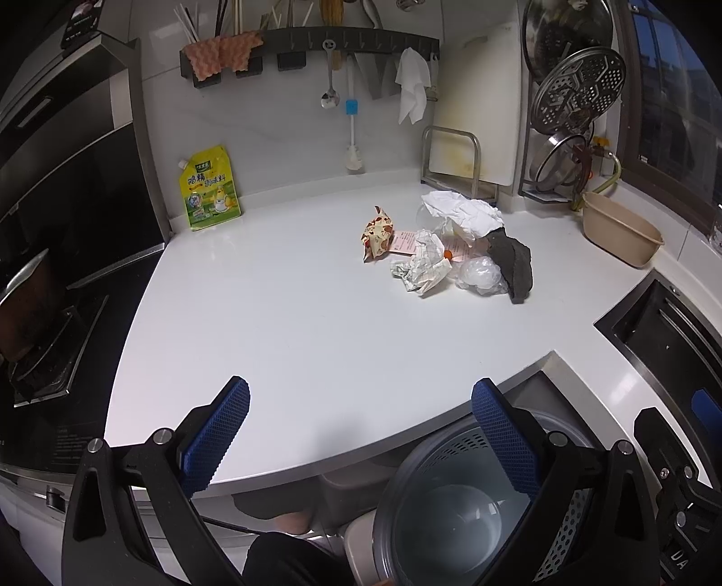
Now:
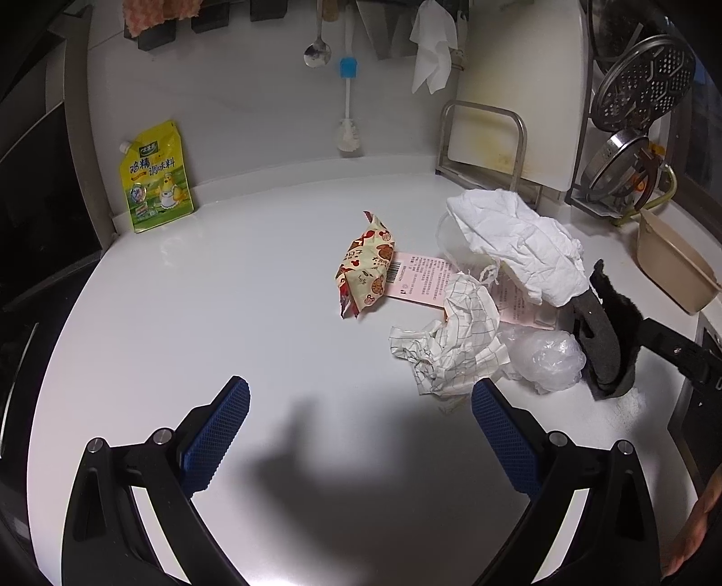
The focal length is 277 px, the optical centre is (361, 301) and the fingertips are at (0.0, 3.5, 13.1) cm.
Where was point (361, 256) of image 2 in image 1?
[374, 230]
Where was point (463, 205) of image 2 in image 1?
[428, 196]
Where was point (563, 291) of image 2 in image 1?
[483, 228]
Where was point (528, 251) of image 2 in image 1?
[460, 210]
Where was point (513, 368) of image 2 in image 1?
[460, 279]
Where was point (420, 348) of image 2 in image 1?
[405, 265]
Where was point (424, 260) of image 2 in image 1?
[409, 234]
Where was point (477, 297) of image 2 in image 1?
[430, 237]
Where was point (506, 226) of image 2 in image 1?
[450, 202]
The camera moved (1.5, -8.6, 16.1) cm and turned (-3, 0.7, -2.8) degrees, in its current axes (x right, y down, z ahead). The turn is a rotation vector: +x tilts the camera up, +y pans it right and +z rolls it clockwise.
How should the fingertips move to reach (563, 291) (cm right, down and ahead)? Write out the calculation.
Match in image 1: (483, 228)
Lens distortion: too large to triangulate
Depth: about 14.2 cm
Right of the camera: about 12.9 cm
Down from the camera: about -0.6 cm
Offset = (right, down, depth) - fingertips = (12.9, -0.6, 14.2) - (0.0, 3.5, 13.1) = (12.9, -4.1, 1.1) cm
Between the fingers? no
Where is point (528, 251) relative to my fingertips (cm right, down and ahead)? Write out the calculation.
Match in image 1: (460, 210)
Lens distortion: too large to triangulate
Depth: about 14.9 cm
Right of the camera: about 10.5 cm
Down from the camera: about -3.2 cm
Offset = (right, down, depth) - fingertips = (10.5, -3.2, 14.9) - (0.0, 3.5, 13.1) = (10.5, -6.7, 1.8) cm
Between the fingers? no
